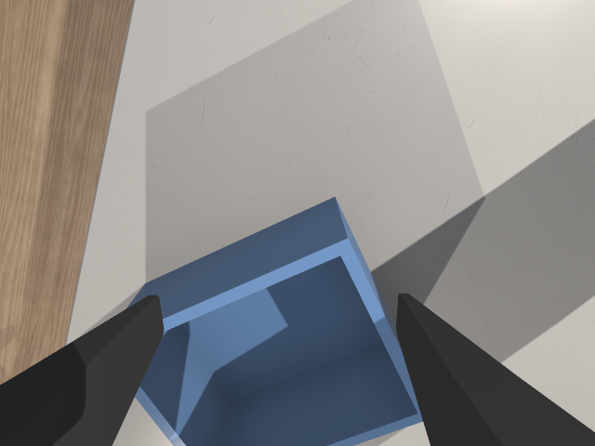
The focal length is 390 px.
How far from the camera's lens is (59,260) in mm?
1005

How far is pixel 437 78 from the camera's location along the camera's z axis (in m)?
0.26

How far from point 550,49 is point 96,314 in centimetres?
38.8

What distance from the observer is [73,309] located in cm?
32.6

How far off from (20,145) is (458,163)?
0.98m

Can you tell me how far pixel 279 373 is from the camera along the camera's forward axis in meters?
0.34

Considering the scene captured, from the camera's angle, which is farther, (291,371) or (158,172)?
(291,371)

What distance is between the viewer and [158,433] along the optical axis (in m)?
0.37

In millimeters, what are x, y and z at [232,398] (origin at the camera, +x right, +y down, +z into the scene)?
(-58, 157, 353)

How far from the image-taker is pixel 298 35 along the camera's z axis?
10.03 inches

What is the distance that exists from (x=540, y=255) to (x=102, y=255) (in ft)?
1.12

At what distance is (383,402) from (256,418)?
108 millimetres

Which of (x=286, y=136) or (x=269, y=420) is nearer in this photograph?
(x=286, y=136)

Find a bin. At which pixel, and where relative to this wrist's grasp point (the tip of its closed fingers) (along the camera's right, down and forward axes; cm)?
(278,343), offset (-1.0, 7.1, 19.6)

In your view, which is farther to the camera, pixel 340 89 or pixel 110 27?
pixel 110 27

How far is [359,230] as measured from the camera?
301 mm

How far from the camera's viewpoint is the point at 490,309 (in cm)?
32.4

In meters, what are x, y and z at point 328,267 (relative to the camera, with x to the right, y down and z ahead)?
(0.024, 0.034, 0.308)
